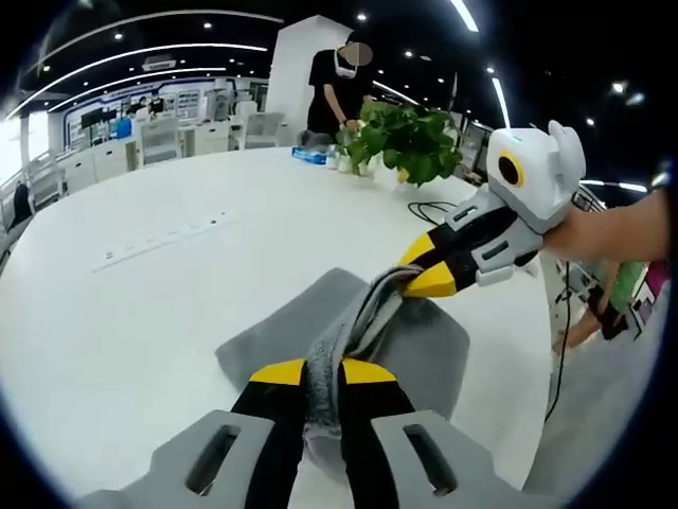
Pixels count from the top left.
Which object, the point at (203, 257) or the point at (324, 185), has more distance to the camera? The point at (324, 185)
Depth comparison between the point at (314, 372) and the point at (334, 113): which is farther? The point at (334, 113)
Guess how far the point at (235, 123) is from the lens. Measure in cm. 212.0 cm
what is the distance from camera to the point at (342, 244) minus the distance to the point at (492, 354)
Measure in cm. 14.1 cm
How far apart, point to point, are the point at (235, 123) and the point at (492, 354) in cm? 288.6 cm
What's the as-the-crow-flies distance from the point at (334, 113) to the point at (342, 244) in cm? 129.9 cm
